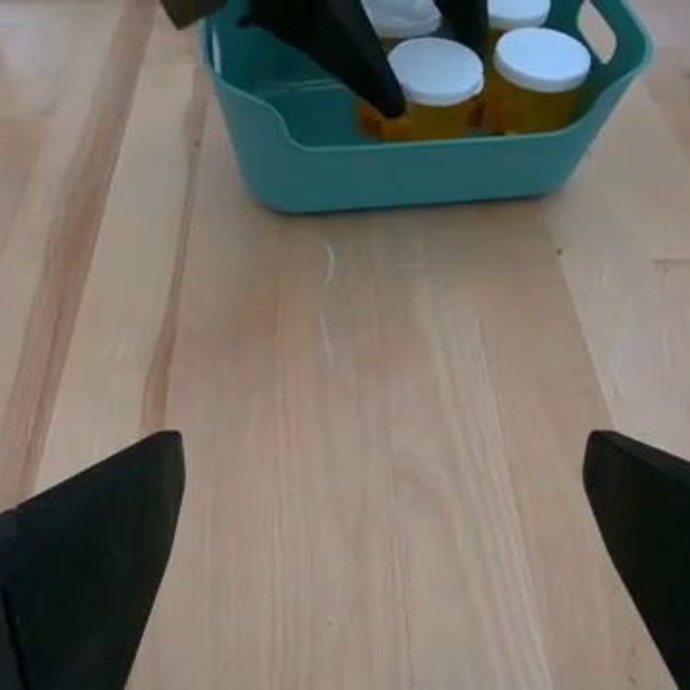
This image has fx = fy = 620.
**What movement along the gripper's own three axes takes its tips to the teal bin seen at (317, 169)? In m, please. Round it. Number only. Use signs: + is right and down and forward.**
(-0.01, -0.03, +0.21)

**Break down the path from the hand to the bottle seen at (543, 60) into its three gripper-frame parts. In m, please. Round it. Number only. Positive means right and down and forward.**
(+0.09, -0.08, +0.22)

